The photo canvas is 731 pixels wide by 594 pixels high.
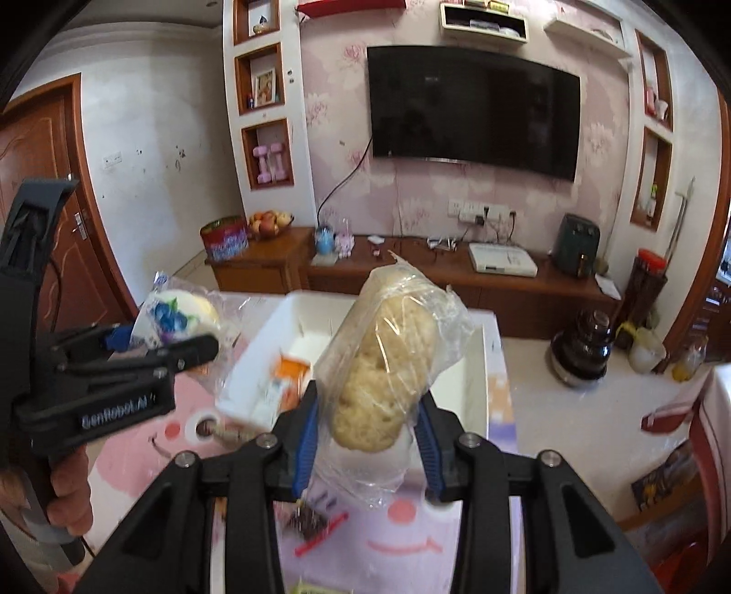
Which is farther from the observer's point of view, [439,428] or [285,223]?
[285,223]

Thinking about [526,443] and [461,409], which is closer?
[461,409]

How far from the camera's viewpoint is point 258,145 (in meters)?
1.302

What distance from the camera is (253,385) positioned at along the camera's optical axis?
365mm

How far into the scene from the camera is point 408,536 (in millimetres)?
233

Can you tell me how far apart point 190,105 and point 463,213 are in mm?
2573

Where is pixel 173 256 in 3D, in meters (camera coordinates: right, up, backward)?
(-1.701, 0.517, -2.001)

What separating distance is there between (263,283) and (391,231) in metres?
0.761

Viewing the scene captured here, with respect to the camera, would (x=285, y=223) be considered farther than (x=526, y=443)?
Yes

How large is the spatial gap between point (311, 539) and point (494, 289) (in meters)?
1.208

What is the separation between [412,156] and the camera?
1193 mm

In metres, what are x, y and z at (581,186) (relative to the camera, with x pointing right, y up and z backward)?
(1.186, 0.706, -1.076)

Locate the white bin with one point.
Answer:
(471, 379)

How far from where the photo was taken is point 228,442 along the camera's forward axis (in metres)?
0.290

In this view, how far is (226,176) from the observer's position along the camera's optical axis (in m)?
2.448

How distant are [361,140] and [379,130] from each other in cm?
13.0

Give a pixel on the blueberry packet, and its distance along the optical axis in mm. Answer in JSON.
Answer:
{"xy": [178, 320], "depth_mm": 146}

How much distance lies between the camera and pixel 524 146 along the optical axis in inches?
40.11

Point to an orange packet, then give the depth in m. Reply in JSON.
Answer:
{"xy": [290, 373], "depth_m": 0.406}

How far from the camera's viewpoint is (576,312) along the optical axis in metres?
1.142
